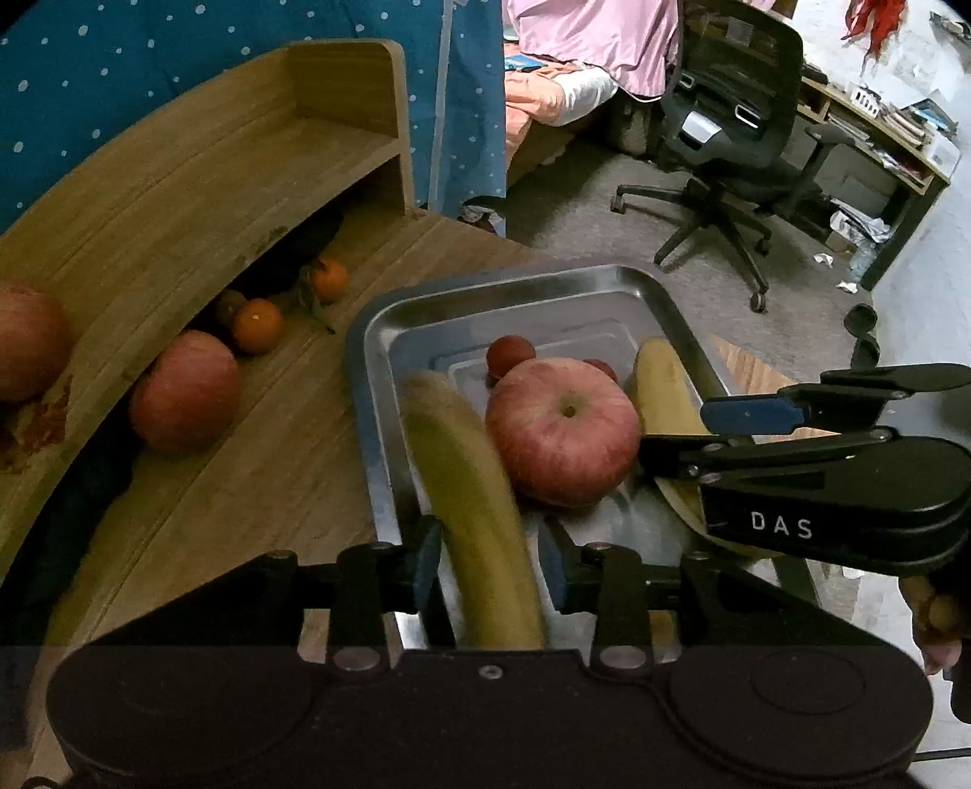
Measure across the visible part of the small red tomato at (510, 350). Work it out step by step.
Actual span ≈ 2.5 cm
Edge pixels: (487, 365), (528, 340)
Apparent span = √((528 - 487)² + (365 - 340)²) = 48 px
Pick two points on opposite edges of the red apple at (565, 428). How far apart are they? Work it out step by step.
Actual span ≈ 6.4 cm
Edge pixels: (533, 359), (598, 500)
Apparent span = √((598 - 533)² + (500 - 359)²) = 155 px
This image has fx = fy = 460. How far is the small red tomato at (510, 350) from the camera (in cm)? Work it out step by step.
Distance = focal length · actual span / apparent span = 460 · 2.5 / 48 = 24.0 cm
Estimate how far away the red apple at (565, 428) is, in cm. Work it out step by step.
Distance = focal length · actual span / apparent span = 460 · 6.4 / 155 = 19.0 cm
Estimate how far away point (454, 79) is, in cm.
33.9
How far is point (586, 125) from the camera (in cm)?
160.9
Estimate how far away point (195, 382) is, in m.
0.187
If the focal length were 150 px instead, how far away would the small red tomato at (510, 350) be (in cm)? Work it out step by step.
Distance = focal length · actual span / apparent span = 150 · 2.5 / 48 = 7.8 cm
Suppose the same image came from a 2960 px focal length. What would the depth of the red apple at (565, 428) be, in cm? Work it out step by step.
Distance = focal length · actual span / apparent span = 2960 · 6.4 / 155 = 122.2 cm
